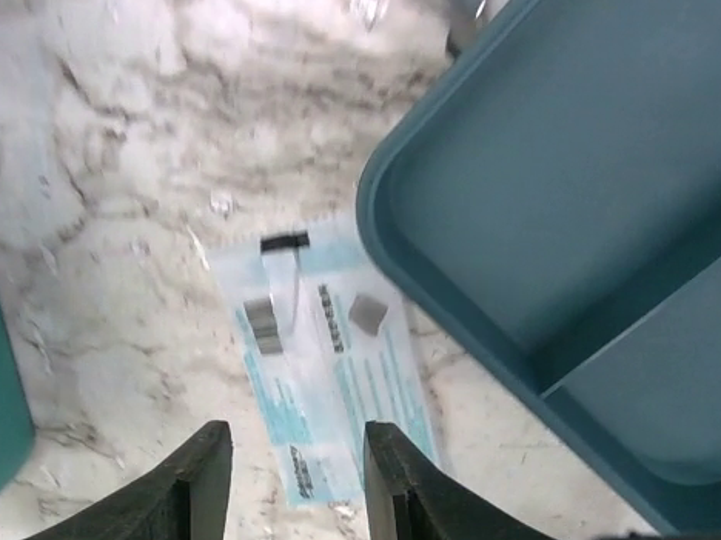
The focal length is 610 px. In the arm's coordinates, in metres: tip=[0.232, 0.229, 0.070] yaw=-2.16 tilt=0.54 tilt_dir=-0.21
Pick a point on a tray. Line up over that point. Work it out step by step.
Tray: at (590, 203)
Going straight down, the gripper lands at: (337, 349)
Offset right in the image ≈ 0.071 m
Offset up in the image ≈ 0.050 m
Image right, in the arm's axes = (cos(yaw), sin(yaw)) = (cos(-2.16), sin(-2.16)) = (-0.556, -0.831)
Image up, in the arm's axes = (-sin(yaw), cos(yaw)) = (0.831, -0.556)
Move = offset right × image right + offset up × image up = 0.071 × (-0.556, -0.831) + 0.050 × (0.831, -0.556) = (0.002, -0.087) m
Target = tip + move = (0.232, 0.229) + (0.002, -0.087) = (0.234, 0.142) m
Distance to move = √(0.002² + (-0.087)²) = 0.087 m
Lined up before moving (within 0.02 m)? 0.087 ≥ 0.02, so no
